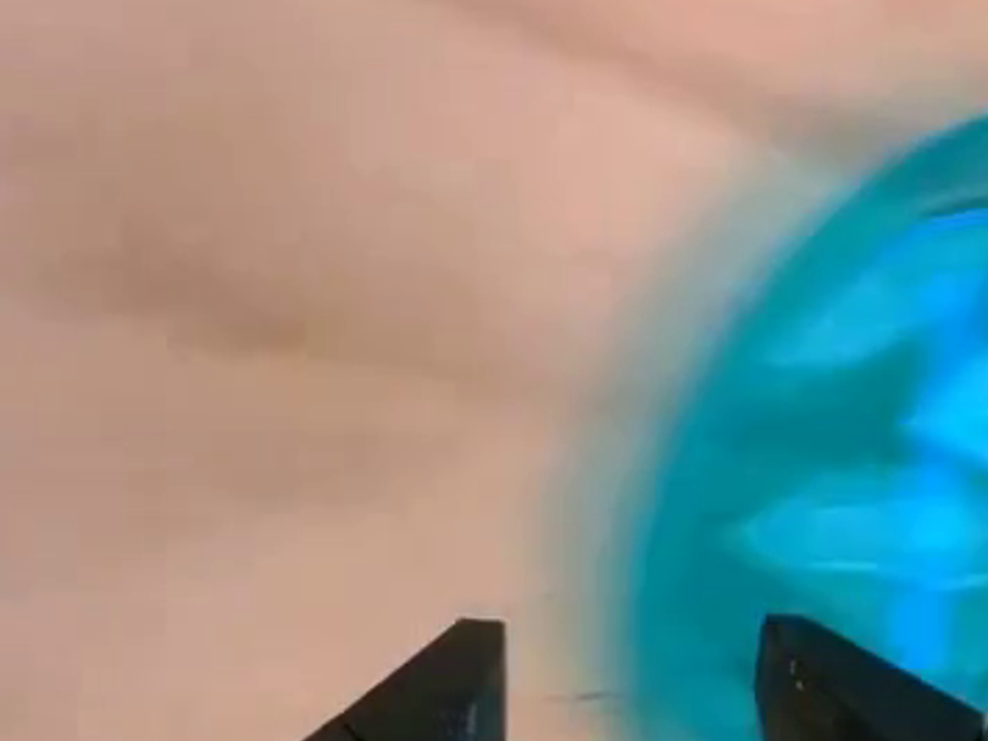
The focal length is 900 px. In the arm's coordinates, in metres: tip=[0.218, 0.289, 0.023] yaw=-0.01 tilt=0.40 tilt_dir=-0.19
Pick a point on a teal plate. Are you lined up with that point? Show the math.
Teal plate: pixel (956, 453)
Spot straight below the gripper: (534, 512)
Offset right in the picture ≈ 0.088 m
Offset up in the picture ≈ -0.004 m
Picture right, in the arm's axes = (cos(yaw), sin(yaw)) = (cos(-0.01), sin(-0.01)) = (1.000, -0.010)
Picture up, in the arm's axes = (-sin(yaw), cos(yaw)) = (0.010, 1.000)
Move = offset right * picture right + offset up * picture up = 0.088 * (1.000, -0.010) + (-0.004) * (0.010, 1.000) = (0.088, -0.005) m
Goal = tip + move = (0.218, 0.289) + (0.088, -0.005) = (0.306, 0.284) m
Length of the move = sqrt(0.088^2 + (-0.005)^2) = 0.088 m
Lined up (within 0.02 m)? 0.088 >= 0.02, so no
